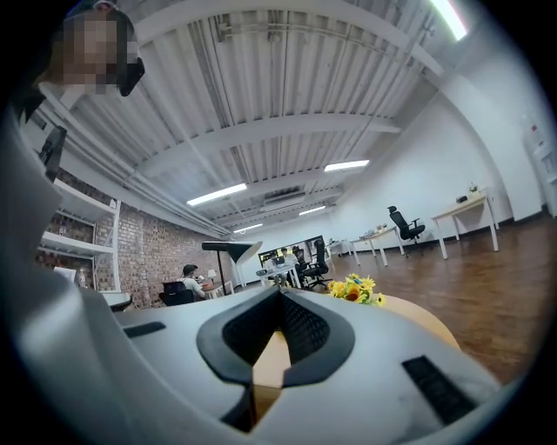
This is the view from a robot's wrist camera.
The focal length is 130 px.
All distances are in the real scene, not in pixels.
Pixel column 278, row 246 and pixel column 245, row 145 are 4.1 metres apart.
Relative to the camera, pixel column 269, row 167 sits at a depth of 2.9 metres.
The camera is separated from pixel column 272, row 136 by 1.7 metres.
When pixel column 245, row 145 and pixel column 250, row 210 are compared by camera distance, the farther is pixel column 250, row 210.
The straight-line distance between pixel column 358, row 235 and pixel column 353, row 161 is 3.0 metres.
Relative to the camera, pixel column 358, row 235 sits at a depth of 4.5 metres.
